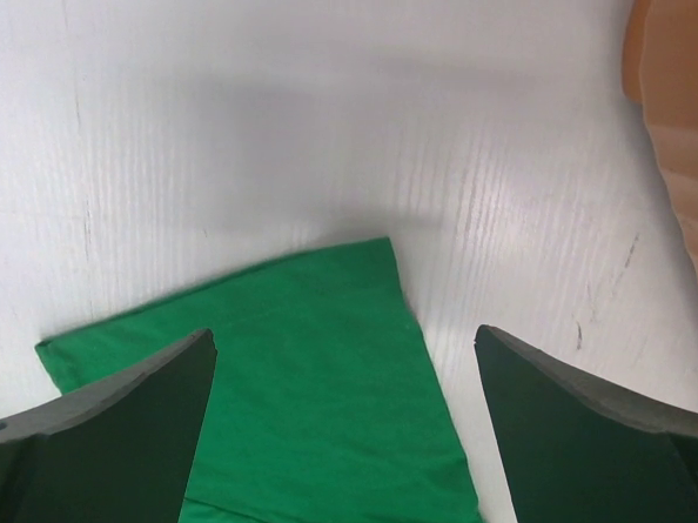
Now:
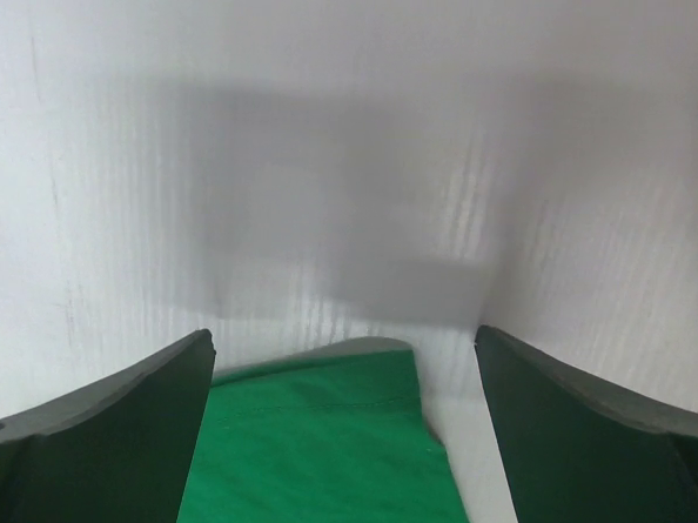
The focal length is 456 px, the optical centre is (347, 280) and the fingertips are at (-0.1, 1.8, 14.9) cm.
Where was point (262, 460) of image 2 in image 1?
[263, 354]
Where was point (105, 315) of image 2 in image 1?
[120, 225]
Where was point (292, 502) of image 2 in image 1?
[289, 395]
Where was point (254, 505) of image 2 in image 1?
[256, 402]
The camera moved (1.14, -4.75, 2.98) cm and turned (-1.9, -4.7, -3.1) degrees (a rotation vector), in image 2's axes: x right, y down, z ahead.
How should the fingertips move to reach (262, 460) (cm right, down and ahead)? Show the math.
Match in image 1: (263, 354)
Lens distortion: small
With the camera's turn undone = (263, 354) rotated by (1.9, 4.7, 3.1) degrees = (298, 334)
Shift in y = 334 − 460 = -126 px
Pixels from centre = 334 − 280 = 54 px
Depth = (focal length × move down − pixels from centre × move ahead) ÷ shift = (456 × (-4.75) − 54 × 2.98) ÷ (-126) = (-2166 − 160.92) ÷ (-126) = -2326.92 ÷ (-126) = 18.5 cm
Right of the camera = (x − centre x) × depth ÷ focal length = (262 − 347) × 18.5 ÷ 456 = -3.4 cm
Down from the camera = (y − centre y) × depth ÷ focal length = (460 − 280) × 18.5 ÷ 456 = 7.3 cm
From the fingertips = (right, down, depth) − fingertips = (-3.4, 7.3, 18.5) − (-0.1, 1.8, 14.9) = (-3.3, 5.5, 3.6) cm
Between the fingers? no
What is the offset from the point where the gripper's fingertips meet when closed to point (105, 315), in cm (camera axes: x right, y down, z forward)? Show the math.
Match in image 1: (120, 225)
Lens distortion: small
With the camera's turn undone = (120, 225) rotated by (1.9, 4.7, 3.1) degrees = (168, 201)
Shift in y = 201 − 315 = -114 px
Pixels from centre = 201 − 280 = -79 px
Depth = (focal length × move down − pixels from centre × move ahead) ÷ shift = (456 × (-4.75) − (-79) × 2.98) ÷ (-114) = (-2166 − (-235.42)) ÷ (-114) = -1930.58 ÷ (-114) = 16.9 cm
Right of the camera = (x − centre x) × depth ÷ focal length = (105 − 347) × 16.9 ÷ 456 = -9.0 cm
Down from the camera = (y − centre y) × depth ÷ focal length = (315 − 280) × 16.9 ÷ 456 = 1.3 cm
From the fingertips = (right, down, depth) − fingertips = (-9.0, 1.3, 16.9) − (-0.1, 1.8, 14.9) = (-8.9, -0.5, 2.0) cm
Between the fingers? no
